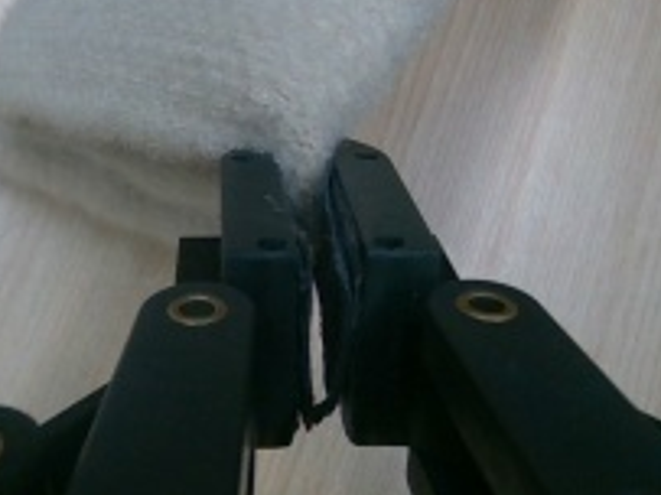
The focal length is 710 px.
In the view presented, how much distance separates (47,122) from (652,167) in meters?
0.13

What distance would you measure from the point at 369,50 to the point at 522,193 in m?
0.07

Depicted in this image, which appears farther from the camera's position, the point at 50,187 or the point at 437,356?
the point at 50,187

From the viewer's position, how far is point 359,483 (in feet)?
0.47

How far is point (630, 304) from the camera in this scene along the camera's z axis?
16.0cm

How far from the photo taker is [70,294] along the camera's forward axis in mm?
140

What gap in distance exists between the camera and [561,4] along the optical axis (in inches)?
6.82

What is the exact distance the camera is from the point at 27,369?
13.6 centimetres

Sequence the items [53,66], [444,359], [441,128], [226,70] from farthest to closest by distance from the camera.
[441,128] > [53,66] > [226,70] > [444,359]

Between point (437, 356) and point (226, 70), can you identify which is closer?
point (437, 356)

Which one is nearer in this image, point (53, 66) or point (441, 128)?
point (53, 66)

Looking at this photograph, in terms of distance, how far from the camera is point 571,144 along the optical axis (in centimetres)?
16.6

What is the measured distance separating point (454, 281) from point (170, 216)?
7.6cm

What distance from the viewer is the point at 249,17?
109 millimetres

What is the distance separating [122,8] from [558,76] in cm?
10.2

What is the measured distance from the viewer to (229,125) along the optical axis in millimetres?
108

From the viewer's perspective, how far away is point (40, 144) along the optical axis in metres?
0.14

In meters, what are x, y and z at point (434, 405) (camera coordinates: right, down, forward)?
(0.011, 0.017, 0.081)

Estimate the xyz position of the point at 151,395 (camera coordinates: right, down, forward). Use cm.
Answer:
(-1.6, 1.3, 6.3)

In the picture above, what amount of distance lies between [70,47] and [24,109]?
1.7 centimetres

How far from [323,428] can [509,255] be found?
0.179 ft

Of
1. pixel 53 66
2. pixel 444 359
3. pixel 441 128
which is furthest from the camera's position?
pixel 441 128

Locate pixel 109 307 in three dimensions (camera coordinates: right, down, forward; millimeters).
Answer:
(-45, 12, 141)
